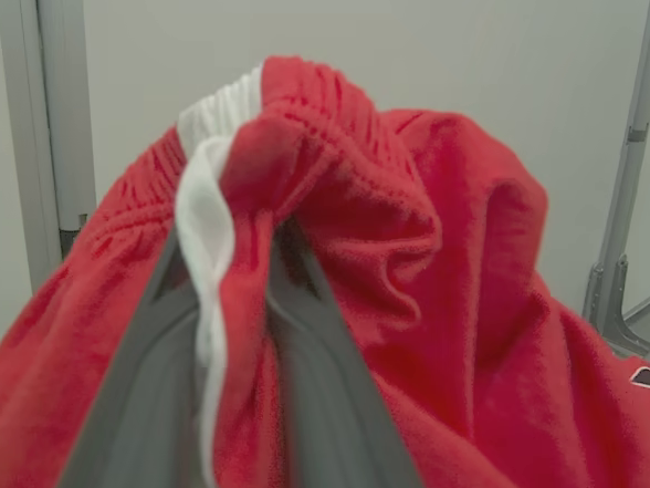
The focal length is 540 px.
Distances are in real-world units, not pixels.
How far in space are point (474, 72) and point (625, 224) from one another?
1.489 feet

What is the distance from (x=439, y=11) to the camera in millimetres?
675

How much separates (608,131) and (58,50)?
0.901 m

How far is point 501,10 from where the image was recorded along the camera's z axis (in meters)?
0.741

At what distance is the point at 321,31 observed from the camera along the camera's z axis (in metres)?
0.583

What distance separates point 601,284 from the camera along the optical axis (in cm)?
109.2

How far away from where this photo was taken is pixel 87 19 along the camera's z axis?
0.431 meters

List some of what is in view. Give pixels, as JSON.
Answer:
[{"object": "gathered elastic band", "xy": [317, 112]}]

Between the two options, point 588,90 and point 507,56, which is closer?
point 507,56

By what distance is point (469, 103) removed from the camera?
0.764 meters

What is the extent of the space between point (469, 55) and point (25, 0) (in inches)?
21.76

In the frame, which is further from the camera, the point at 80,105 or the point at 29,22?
the point at 80,105

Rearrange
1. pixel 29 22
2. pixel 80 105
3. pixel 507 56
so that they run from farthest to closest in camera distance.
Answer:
pixel 507 56
pixel 80 105
pixel 29 22

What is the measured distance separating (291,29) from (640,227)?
0.776 m

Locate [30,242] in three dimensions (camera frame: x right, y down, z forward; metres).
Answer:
(-0.269, 0.001, 0.468)

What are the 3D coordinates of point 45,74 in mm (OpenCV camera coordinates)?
(-240, -145, 429)

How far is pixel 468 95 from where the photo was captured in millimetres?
762

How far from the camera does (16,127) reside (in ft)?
1.395
